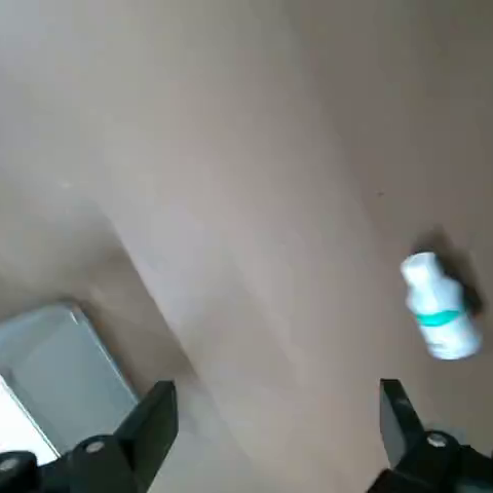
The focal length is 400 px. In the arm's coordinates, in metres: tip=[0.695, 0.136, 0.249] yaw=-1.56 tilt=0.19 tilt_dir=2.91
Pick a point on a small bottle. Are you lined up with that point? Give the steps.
Small bottle: pixel (435, 302)
Spot straight below the gripper: (306, 232)
Offset right in the picture ≈ 0.116 m
Offset up in the picture ≈ -0.054 m
Picture right, in the arm's axes = (cos(yaw), sin(yaw)) = (cos(-1.56), sin(-1.56)) = (0.011, -1.000)
Picture up, in the arm's axes = (-sin(yaw), cos(yaw)) = (1.000, 0.011)
Move = offset right × picture right + offset up × picture up = 0.116 × (0.011, -1.000) + (-0.054) × (1.000, 0.011) = (-0.053, -0.117) m
Goal = tip + move = (0.695, 0.136) + (-0.053, -0.117) = (0.642, 0.019) m
Distance to move = √((-0.053)² + (-0.117)²) = 0.128 m
Lined up (within 0.02 m)? 0.128 ≥ 0.02, so no
